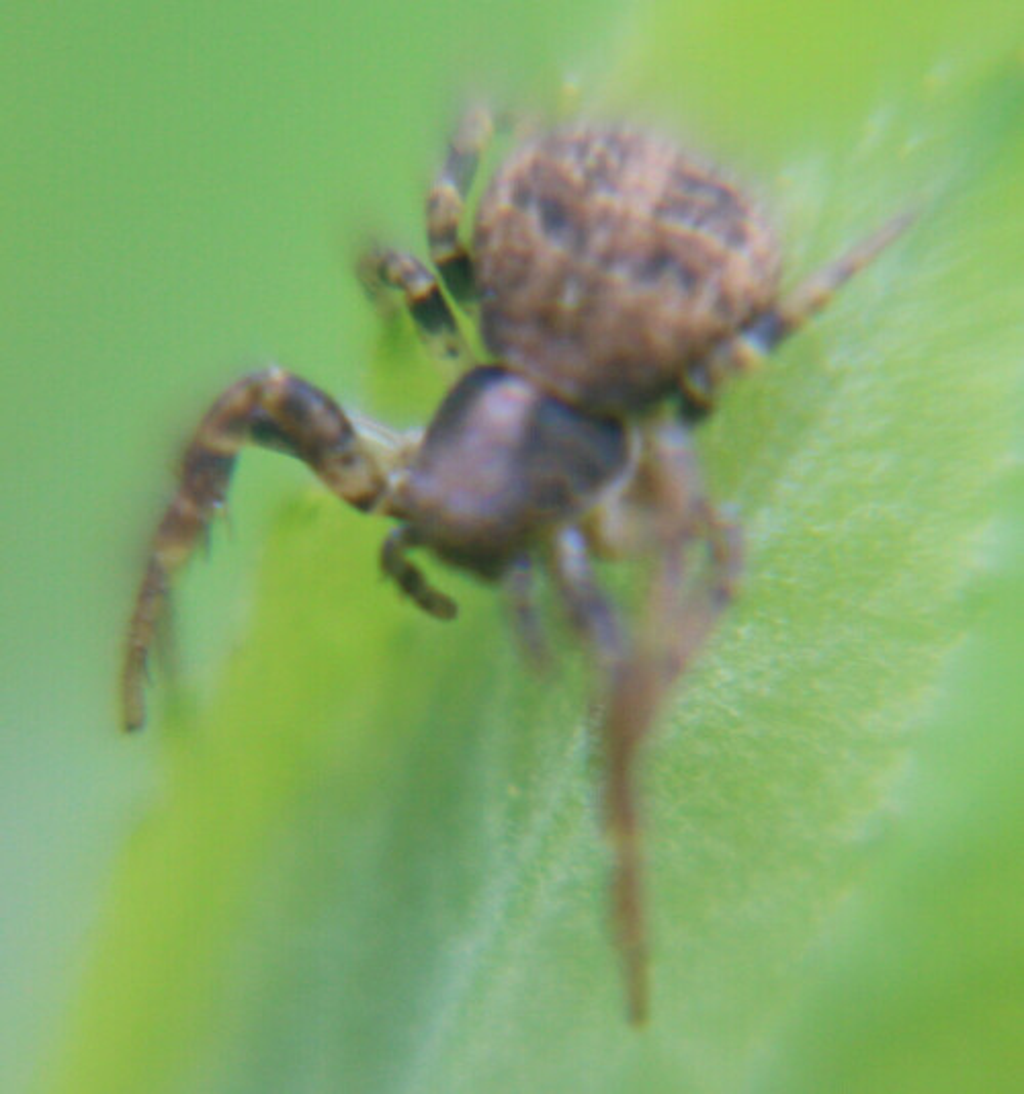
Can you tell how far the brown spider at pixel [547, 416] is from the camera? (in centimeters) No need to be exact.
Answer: Looks like 3 centimeters.
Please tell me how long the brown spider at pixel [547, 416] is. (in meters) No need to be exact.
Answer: Looks like 0.01 meters.
